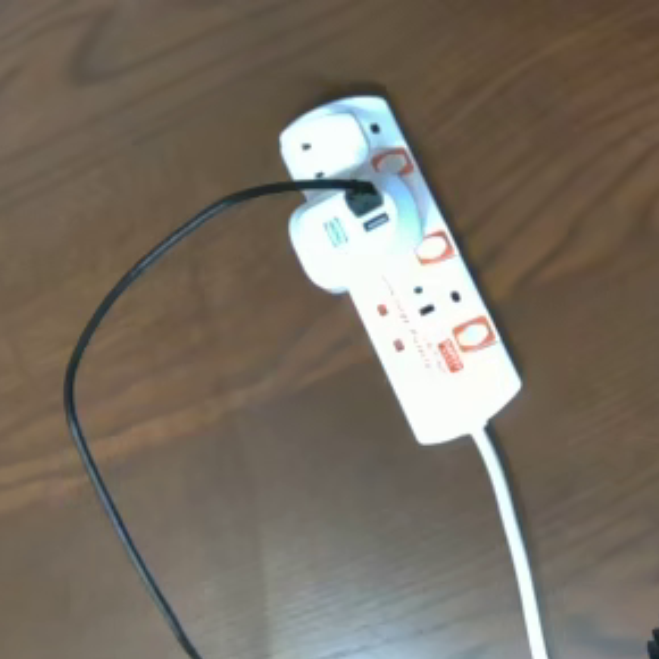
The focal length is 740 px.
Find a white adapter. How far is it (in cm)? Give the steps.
Location: (376, 246)
Edges: (310, 112), (467, 435)
Size in pixels = sqrt((467 - 310)^2 + (435 - 112)^2) = 359 px
Physical size: about 20.6 cm
Depth = focal length * physical size / size in pixels = 740 * 20.6 / 359 = 42.5 cm
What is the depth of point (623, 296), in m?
0.409
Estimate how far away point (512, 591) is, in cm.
42.2
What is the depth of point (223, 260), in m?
0.469
